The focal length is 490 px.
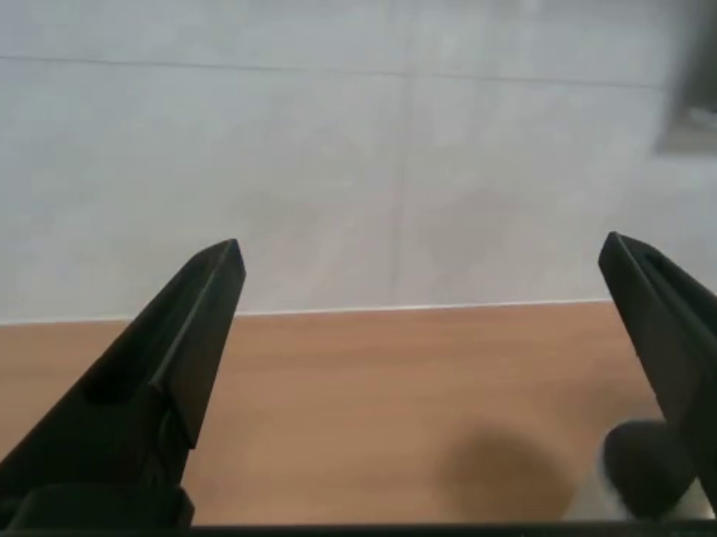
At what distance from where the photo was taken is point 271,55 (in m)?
0.641

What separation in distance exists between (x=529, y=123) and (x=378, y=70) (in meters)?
0.248

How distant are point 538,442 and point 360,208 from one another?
432 mm

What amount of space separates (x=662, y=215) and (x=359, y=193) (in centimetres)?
57.2

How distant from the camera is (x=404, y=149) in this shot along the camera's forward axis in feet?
2.412

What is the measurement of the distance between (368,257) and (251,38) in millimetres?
379

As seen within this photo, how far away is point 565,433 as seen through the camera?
641mm

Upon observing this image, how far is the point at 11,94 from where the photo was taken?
0.640 metres

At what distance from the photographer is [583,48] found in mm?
681

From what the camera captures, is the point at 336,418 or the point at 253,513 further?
the point at 336,418

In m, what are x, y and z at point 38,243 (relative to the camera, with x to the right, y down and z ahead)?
(-0.484, -0.037, 0.761)

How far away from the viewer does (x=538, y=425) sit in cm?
64.9

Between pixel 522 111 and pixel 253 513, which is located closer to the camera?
pixel 253 513

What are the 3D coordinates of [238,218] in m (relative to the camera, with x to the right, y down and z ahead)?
(-0.186, -0.078, 0.772)

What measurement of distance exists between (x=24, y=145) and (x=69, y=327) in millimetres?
272

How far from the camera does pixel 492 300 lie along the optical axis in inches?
36.30

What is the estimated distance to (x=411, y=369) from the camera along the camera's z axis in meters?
0.733

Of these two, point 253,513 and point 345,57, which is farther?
point 345,57

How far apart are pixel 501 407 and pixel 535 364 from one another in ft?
0.399

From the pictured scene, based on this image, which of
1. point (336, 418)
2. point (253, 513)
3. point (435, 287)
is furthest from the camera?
point (435, 287)

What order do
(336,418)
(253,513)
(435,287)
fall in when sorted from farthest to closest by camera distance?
(435,287) → (336,418) → (253,513)

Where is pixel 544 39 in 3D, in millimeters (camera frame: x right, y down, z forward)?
(261, -323, 669)

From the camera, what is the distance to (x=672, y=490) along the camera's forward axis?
0.347 metres
